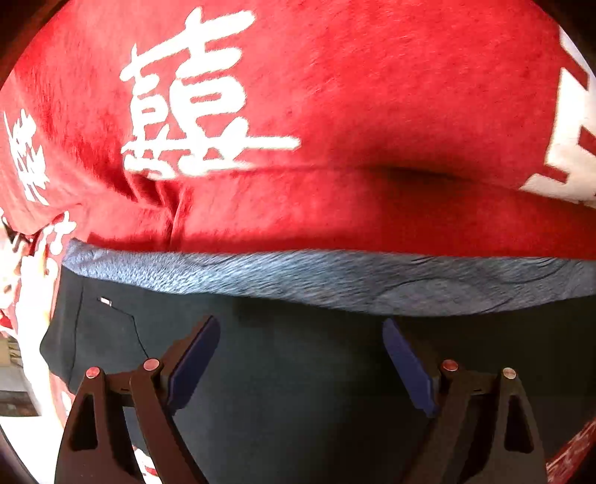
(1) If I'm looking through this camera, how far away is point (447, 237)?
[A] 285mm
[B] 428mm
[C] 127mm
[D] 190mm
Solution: [C] 127mm
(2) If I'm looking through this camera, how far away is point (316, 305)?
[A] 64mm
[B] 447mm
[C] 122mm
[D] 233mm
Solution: [C] 122mm
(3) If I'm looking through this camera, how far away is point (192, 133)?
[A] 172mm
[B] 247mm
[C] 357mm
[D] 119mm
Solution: [D] 119mm
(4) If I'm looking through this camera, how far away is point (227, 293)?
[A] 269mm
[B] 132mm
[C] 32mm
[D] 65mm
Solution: [B] 132mm
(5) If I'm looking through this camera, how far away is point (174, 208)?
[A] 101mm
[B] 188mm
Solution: [B] 188mm
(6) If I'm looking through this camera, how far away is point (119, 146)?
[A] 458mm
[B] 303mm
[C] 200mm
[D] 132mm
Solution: [D] 132mm
